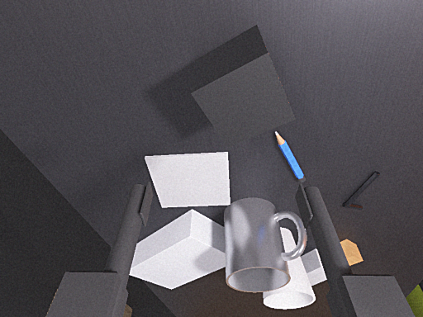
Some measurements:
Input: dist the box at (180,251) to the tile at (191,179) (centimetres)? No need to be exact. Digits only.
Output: 12
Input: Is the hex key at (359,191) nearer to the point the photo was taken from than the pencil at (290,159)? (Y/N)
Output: N
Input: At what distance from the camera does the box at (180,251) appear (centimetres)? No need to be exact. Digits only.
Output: 39
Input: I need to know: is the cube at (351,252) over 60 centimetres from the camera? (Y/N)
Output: N
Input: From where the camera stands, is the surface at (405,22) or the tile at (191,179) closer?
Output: surface at (405,22)
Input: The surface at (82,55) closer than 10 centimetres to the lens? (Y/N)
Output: N
